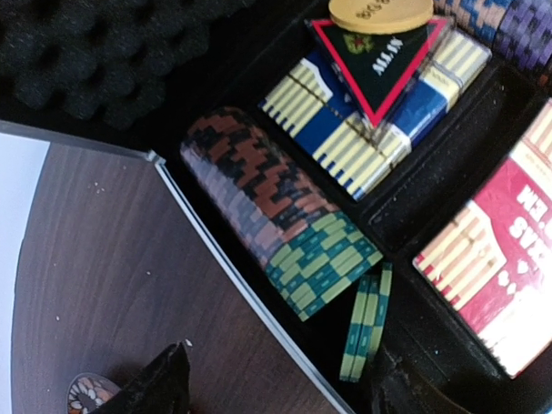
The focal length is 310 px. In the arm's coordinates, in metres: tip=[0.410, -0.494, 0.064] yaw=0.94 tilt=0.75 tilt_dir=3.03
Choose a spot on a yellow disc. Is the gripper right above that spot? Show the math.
Yellow disc: pixel (382, 6)
Spot straight below the gripper: (296, 352)
Error right in the picture ~ 0.046 m
Error up in the picture ~ 0.136 m
Picture right, in the arm's axes = (cos(yaw), sin(yaw)) = (cos(0.94), sin(0.94)) = (0.590, 0.808)
Picture up, in the arm's axes = (-sin(yaw), cos(yaw)) = (-0.808, 0.590)
Move = error right * picture right + error up * picture up = 0.046 * (0.590, 0.808) + 0.136 * (-0.808, 0.590) = (-0.083, 0.117) m
Goal = tip + move = (0.410, -0.494) + (-0.083, 0.117) = (0.327, -0.377) m
Length of the move = sqrt((-0.083)**2 + 0.117**2) = 0.143 m
Lined up (within 0.02 m)? 0.143 >= 0.02, so no
